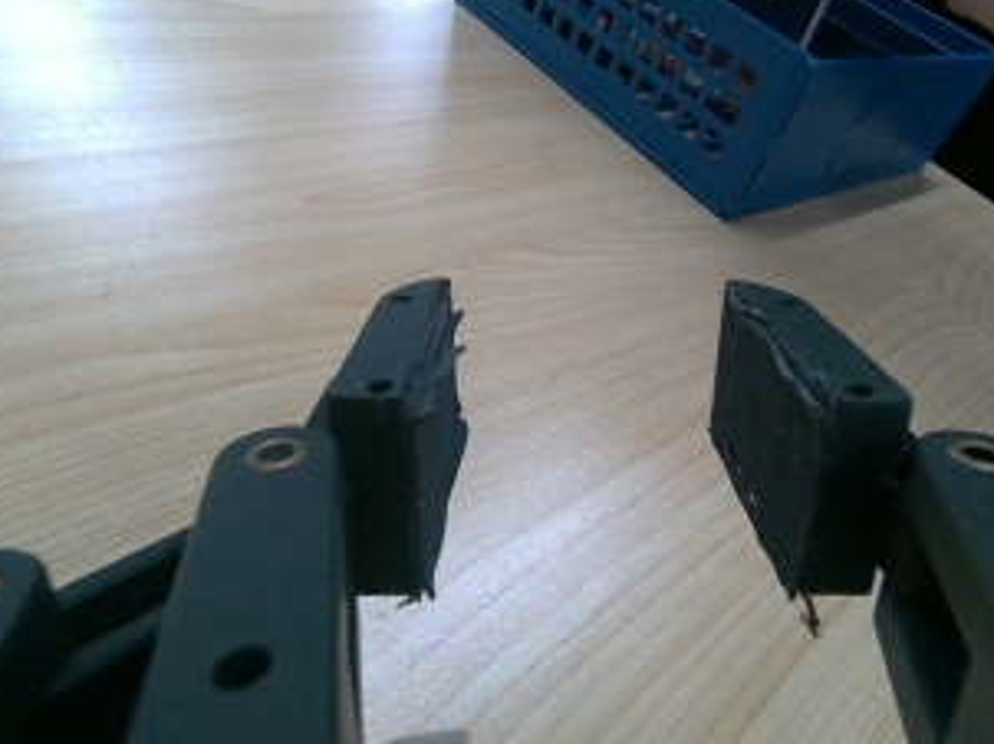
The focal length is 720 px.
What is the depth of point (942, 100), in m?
0.447
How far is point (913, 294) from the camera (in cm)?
38.2
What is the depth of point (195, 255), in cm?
24.1
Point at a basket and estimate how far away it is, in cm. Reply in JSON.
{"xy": [771, 126], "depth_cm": 34.4}
